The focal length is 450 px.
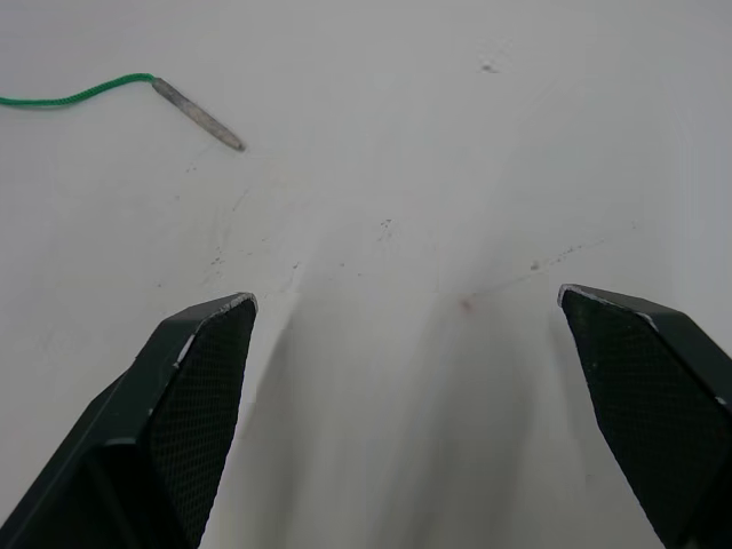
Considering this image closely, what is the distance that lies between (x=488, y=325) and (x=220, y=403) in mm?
70

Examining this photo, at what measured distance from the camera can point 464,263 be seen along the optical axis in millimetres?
125

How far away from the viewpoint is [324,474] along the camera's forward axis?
0.340ft

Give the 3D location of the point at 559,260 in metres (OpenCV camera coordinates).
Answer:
(0.053, -0.003, 0.123)

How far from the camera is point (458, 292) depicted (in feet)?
0.398

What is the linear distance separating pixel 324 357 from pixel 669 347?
2.99 inches

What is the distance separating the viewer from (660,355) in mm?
68

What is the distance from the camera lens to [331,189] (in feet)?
0.454

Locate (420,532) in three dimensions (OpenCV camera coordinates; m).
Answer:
(0.012, 0.058, 0.098)

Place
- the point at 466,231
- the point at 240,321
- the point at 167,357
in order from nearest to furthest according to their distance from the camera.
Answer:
the point at 167,357 < the point at 240,321 < the point at 466,231

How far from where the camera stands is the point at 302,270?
128 millimetres

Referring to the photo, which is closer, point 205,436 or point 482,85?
point 205,436

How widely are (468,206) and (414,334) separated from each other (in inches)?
1.67

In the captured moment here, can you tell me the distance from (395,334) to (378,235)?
0.100ft

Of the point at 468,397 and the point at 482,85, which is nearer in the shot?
the point at 468,397

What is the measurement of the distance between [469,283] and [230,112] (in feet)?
0.331

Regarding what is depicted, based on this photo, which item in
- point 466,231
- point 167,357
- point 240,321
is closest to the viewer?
point 167,357

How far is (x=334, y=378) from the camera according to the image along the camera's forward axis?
0.113m

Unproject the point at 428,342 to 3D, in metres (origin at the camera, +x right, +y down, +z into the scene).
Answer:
(0.016, 0.018, 0.116)

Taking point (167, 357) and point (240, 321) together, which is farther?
point (240, 321)

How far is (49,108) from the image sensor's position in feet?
0.539

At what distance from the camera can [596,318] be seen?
0.087 metres

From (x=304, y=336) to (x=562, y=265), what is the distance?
7.3cm
